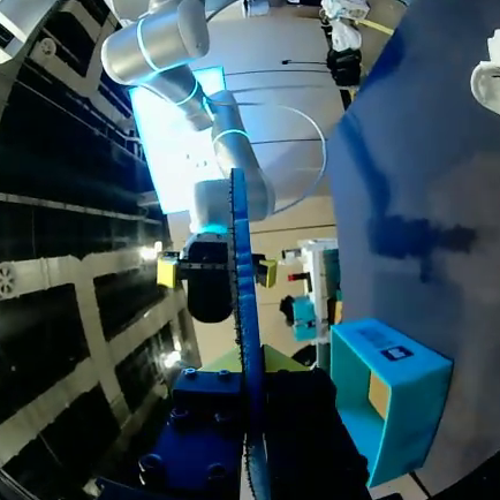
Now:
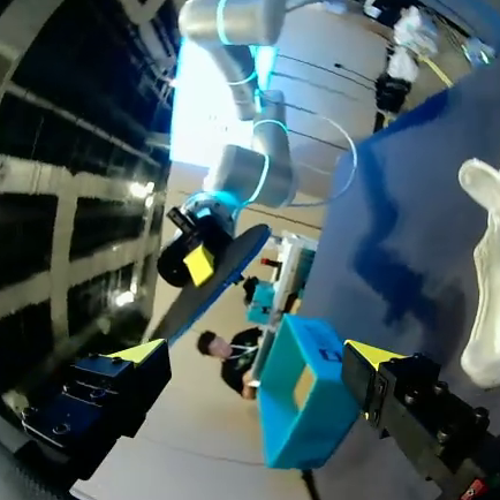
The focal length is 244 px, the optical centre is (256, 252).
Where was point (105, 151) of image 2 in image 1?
[103, 226]
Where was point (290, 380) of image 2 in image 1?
[362, 391]
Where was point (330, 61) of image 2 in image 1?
[276, 61]
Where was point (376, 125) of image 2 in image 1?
[344, 102]
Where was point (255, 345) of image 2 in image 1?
[314, 361]
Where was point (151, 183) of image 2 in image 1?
[158, 242]
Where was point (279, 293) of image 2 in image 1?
[317, 302]
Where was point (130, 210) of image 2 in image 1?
[147, 274]
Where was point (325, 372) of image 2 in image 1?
[396, 373]
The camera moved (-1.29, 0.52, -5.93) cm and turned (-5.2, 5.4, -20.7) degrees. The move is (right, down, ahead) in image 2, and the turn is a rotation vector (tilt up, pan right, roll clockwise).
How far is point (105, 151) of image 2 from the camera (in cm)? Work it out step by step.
In image 1: (103, 226)
Lens distortion: too large to triangulate
Depth ~ 355.8 cm
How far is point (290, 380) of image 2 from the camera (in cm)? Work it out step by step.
In image 1: (362, 391)
Lens distortion: too large to triangulate
Depth ~ 77.1 cm
